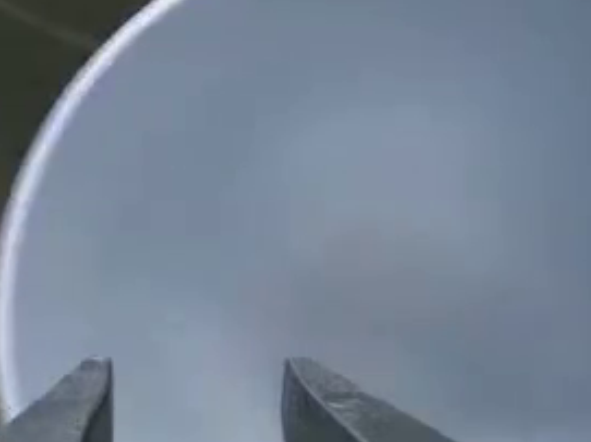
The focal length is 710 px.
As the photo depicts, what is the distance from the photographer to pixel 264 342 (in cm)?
18.9

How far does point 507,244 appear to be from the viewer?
189 millimetres

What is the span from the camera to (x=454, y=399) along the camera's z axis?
187 mm

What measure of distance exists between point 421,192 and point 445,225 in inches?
0.41

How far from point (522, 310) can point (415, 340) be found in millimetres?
26

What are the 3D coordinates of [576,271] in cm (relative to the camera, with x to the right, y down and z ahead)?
(6.5, 1.2, 18.4)

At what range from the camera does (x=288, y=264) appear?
191mm

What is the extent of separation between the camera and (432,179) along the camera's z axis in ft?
0.620

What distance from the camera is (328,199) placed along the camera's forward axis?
190 millimetres

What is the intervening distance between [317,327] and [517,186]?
0.195ft

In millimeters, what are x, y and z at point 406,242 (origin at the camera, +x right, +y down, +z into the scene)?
(27, 6, 193)

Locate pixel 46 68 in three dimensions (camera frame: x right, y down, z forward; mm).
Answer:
(-83, -52, 232)

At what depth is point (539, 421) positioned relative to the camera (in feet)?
0.598

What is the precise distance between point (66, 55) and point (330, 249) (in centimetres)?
11.3

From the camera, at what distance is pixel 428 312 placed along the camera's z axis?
0.627ft

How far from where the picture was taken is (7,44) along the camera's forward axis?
23.7 cm
